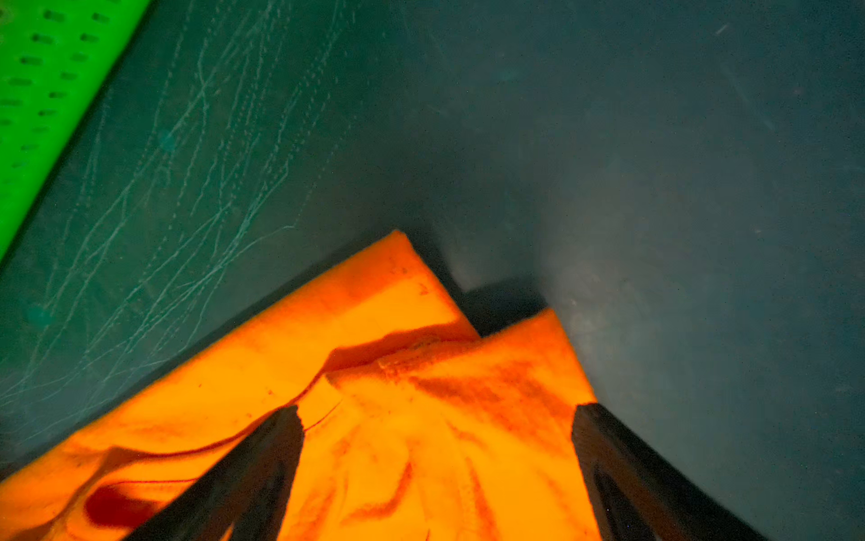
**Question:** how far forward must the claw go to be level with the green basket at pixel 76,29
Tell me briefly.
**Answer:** 65 millimetres.

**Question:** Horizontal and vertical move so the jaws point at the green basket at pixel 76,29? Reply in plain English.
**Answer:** Needs 125 millimetres to the left and 109 millimetres up to point at the green basket at pixel 76,29.

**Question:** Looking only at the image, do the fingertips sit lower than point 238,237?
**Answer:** Yes.

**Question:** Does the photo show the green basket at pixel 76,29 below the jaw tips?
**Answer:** No.

